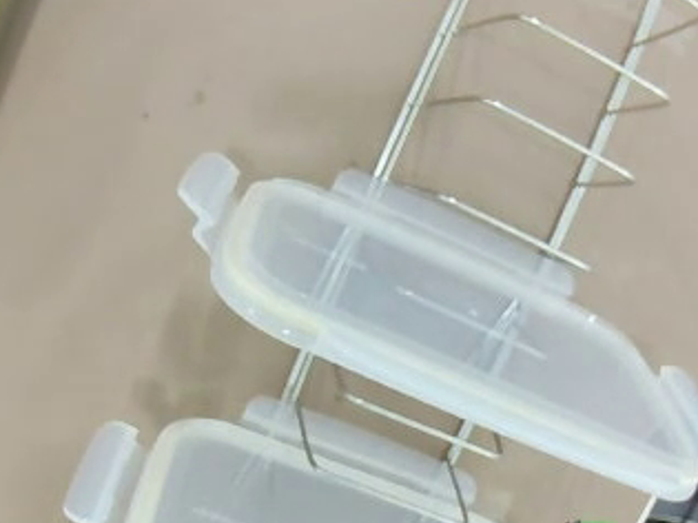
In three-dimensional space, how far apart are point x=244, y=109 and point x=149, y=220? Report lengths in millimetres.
68 mm
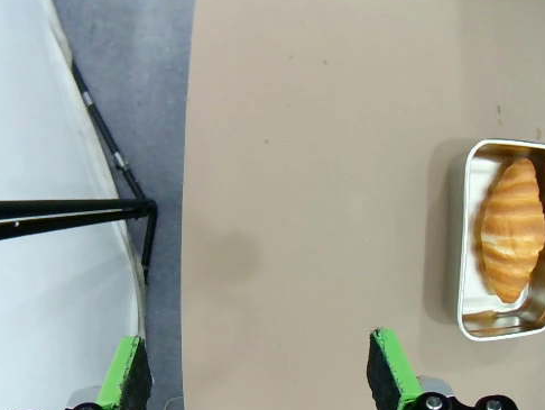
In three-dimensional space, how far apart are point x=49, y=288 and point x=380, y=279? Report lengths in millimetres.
748 mm
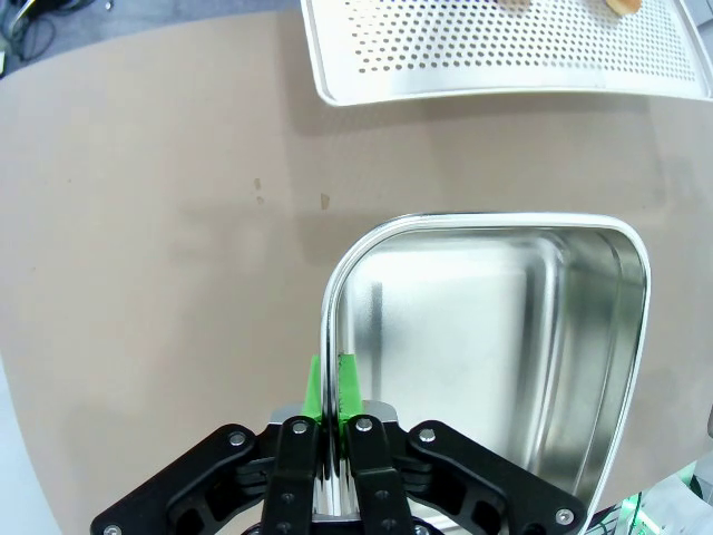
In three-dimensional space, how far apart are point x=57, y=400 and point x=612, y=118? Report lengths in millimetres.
647 mm
